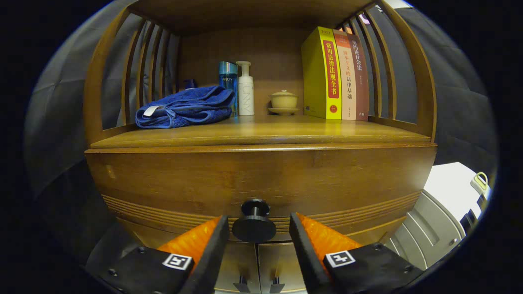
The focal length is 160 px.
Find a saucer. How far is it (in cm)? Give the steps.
Location: (282, 111)
Endpoints: (270, 111), (297, 111)
Size in pixels = 297 − 270 = 27 px
Real size ≈ 6.9 cm
Distance from the camera = focal length × real size ÷ size in pixels = 160 × 6.9 ÷ 27 = 40.9 cm
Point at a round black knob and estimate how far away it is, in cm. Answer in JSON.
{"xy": [251, 222], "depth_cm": 12.4}
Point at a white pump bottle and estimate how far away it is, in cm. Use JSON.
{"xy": [245, 81], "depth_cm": 40.2}
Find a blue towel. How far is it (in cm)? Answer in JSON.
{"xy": [198, 106], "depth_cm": 22.8}
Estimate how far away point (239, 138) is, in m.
0.149
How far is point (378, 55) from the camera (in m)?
0.224
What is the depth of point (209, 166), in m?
0.143
